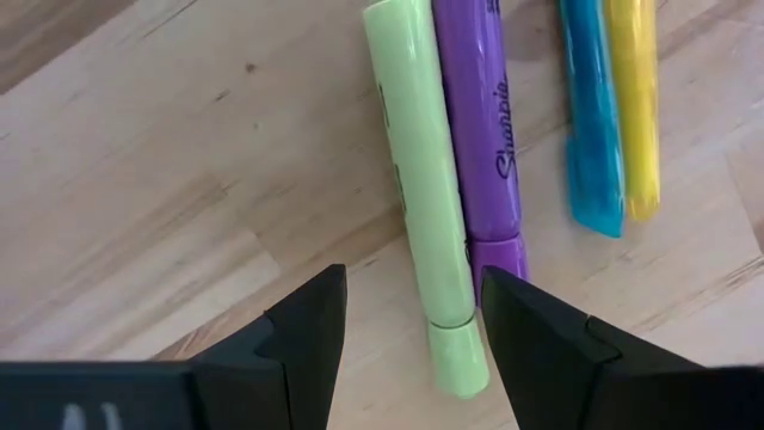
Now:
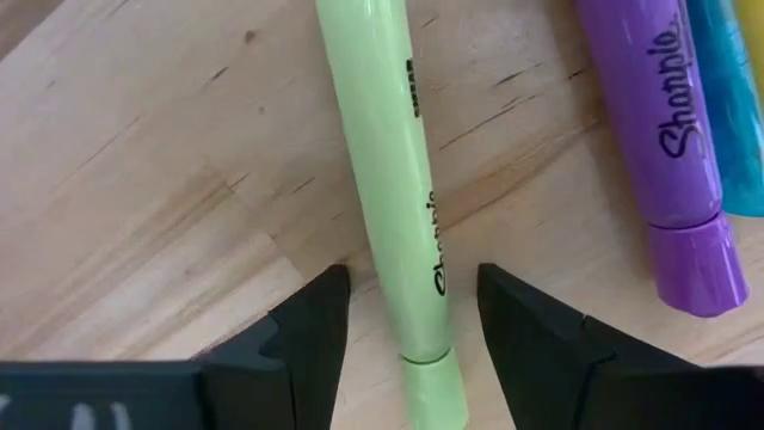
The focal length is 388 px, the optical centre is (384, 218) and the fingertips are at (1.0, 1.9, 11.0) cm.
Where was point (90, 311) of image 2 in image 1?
[83, 297]
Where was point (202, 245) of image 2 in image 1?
[194, 240]
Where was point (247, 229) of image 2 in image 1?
[235, 227]
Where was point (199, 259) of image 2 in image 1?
[191, 252]
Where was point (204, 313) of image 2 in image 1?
[194, 299]
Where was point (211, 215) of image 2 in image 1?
[205, 213]
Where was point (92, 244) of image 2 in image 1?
[91, 236]
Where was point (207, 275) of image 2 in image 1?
[197, 266]
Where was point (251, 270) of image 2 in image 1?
[237, 262]
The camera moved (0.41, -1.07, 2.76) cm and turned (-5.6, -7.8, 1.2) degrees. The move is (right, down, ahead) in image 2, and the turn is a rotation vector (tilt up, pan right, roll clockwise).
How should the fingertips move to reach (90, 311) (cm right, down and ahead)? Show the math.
In image 1: (83, 297)
Lens distortion: small
Corrected for the turn = (83, 297) rotated by (5.6, 7.8, -1.2) degrees = (165, 258)
Shift in x = 165 - 90 = 75 px
Pixels from centre = 165 - 384 = -219 px
Depth = (focal length * move right - pixels from centre * move ahead) / shift = (388 * 0.41 - (-219) * 2.76) / 75 = (159.08 - (-604.44)) / 75 = 763.52 / 75 = 10.2 cm
Right of the camera ≈ -7.9 cm
Down from the camera ≈ 2.5 cm
From the fingertips = (right, down, depth) - fingertips = (-7.9, 2.5, 10.2) - (1.0, 1.9, 11.0) = (-8.9, 0.6, -0.8) cm
Between the fingers? no
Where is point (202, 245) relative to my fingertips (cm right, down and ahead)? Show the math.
In image 1: (194, 240)
Lens distortion: small
Corrected for the turn = (194, 240) rotated by (5.6, 7.8, -1.2) degrees = (256, 205)
Shift in x = 256 - 202 = 54 px
Pixels from centre = 256 - 384 = -128 px
Depth = (focal length * move right - pixels from centre * move ahead) / shift = (388 * 0.41 - (-128) * 2.76) / 54 = (159.08 - (-353.28)) / 54 = 512.36 / 54 = 9.5 cm
Right of the camera = (x - centre x) * depth / focal length = (202 - 384) * 9.5 / 388 = -4.5 cm
Down from the camera = (y - centre y) * depth / focal length = (245 - 218) * 9.5 / 388 = 0.7 cm
From the fingertips = (right, down, depth) - fingertips = (-4.5, 0.7, 9.5) - (1.0, 1.9, 11.0) = (-5.5, -1.2, -1.5) cm
Between the fingers? no
